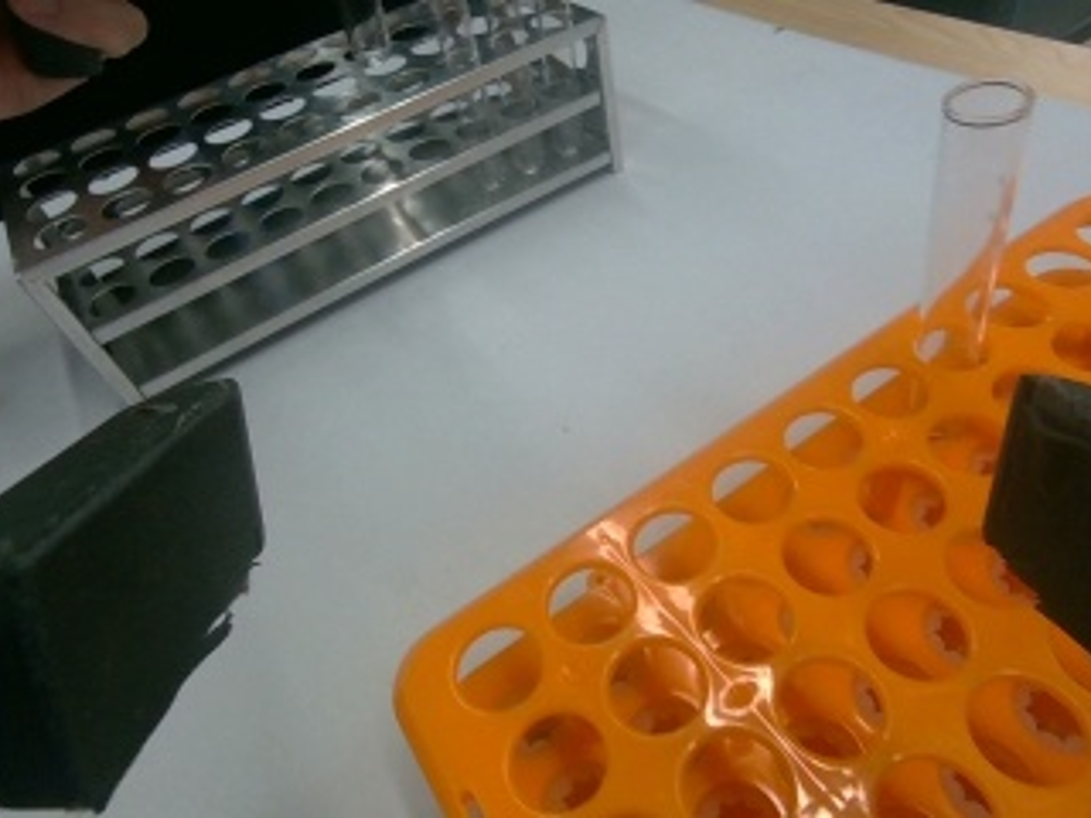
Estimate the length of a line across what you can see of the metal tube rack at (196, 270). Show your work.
True size ~ 24.1 cm
Opposite edges: (34, 298), (609, 66)
Size in the image = sqrt((609 - 34)**2 + (298 - 66)**2) = 620 px
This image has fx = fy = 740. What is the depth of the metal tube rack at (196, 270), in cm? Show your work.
Depth = focal length * true size / size in the image = 740 * 24.1 / 620 = 28.8 cm
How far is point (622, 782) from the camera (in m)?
0.13
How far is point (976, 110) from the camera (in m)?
0.14
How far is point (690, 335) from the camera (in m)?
0.28
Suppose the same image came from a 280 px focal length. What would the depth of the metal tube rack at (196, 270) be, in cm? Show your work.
Depth = focal length * true size / size in the image = 280 * 24.1 / 620 = 10.9 cm
